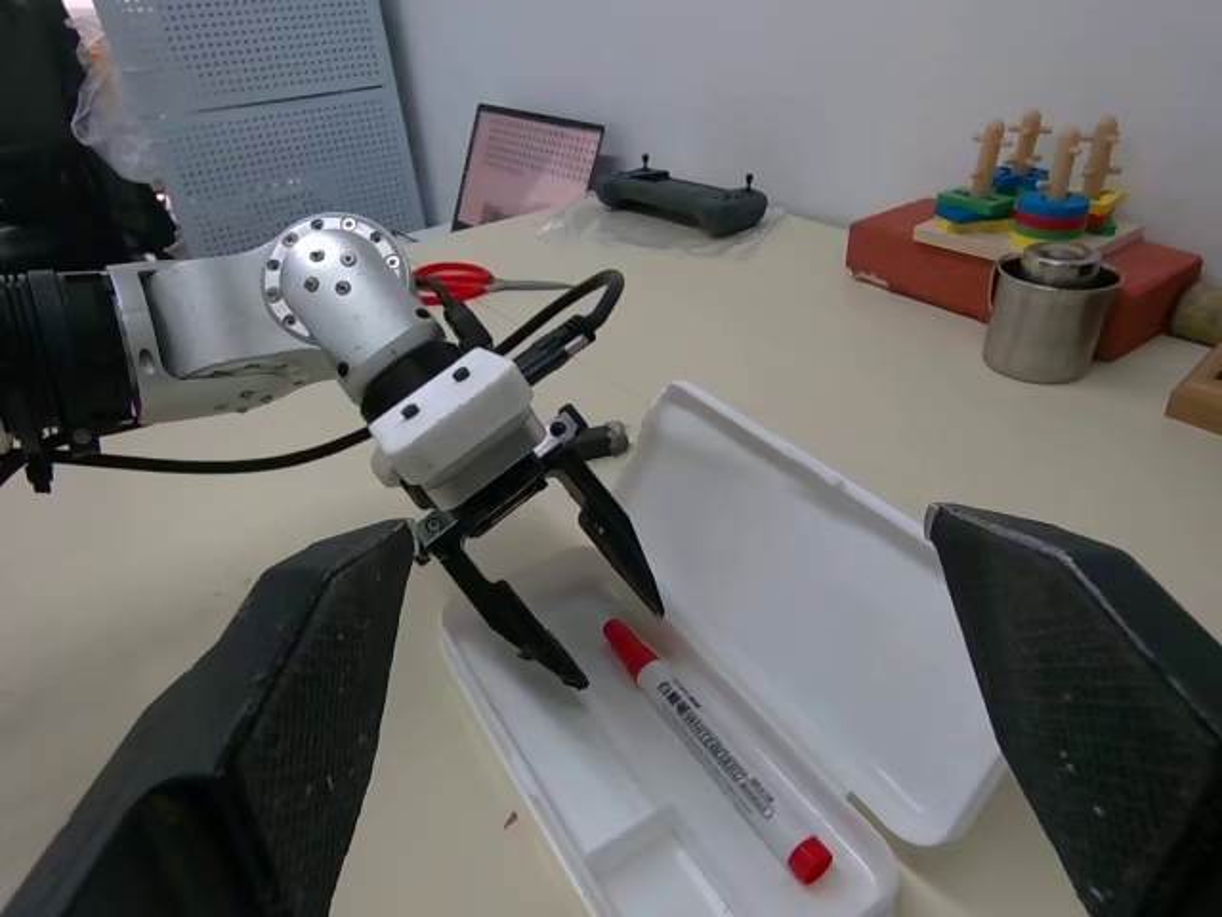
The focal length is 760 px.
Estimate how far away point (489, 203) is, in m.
1.27
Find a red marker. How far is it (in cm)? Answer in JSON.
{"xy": [732, 765], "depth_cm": 28.0}
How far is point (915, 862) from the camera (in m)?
0.25
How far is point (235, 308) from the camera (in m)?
0.28
